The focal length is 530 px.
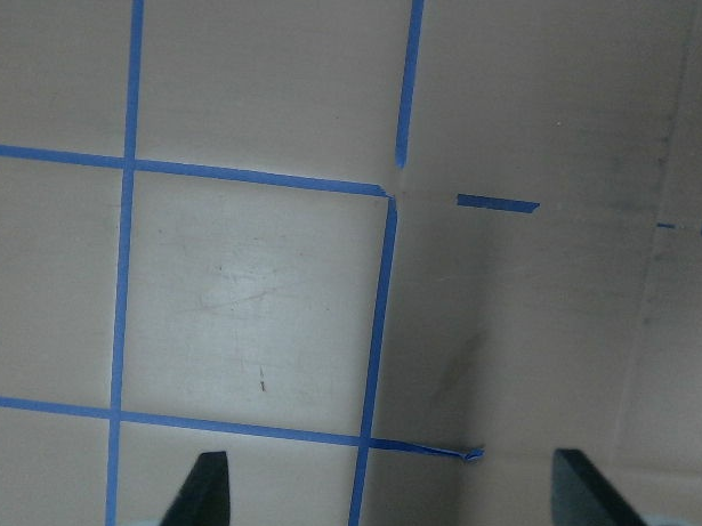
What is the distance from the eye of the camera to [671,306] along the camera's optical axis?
1.574ft

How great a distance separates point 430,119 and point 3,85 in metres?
0.377

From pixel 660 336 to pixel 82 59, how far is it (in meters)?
0.574

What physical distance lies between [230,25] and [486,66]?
0.734ft

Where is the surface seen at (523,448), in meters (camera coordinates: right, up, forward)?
(0.164, -0.177, 0.501)

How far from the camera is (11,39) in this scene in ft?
1.509

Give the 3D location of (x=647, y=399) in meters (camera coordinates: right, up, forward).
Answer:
(0.278, -0.129, 0.492)

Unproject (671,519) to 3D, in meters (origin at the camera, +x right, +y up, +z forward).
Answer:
(0.312, -0.250, 0.508)

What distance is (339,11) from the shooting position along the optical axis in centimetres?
45.1

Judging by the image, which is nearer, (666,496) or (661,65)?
(661,65)

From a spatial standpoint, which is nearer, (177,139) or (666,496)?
(177,139)

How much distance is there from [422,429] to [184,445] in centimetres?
22.9

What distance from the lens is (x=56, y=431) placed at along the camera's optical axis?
0.509 m

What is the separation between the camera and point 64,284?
19.24 inches

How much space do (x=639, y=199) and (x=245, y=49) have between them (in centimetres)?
37.0

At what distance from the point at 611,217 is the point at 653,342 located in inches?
4.91

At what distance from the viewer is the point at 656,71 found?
0.452 metres

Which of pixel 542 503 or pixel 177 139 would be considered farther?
pixel 542 503

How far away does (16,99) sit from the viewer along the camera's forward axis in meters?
0.467

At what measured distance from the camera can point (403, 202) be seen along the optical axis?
47.2cm

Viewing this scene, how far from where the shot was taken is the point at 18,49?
0.461 m
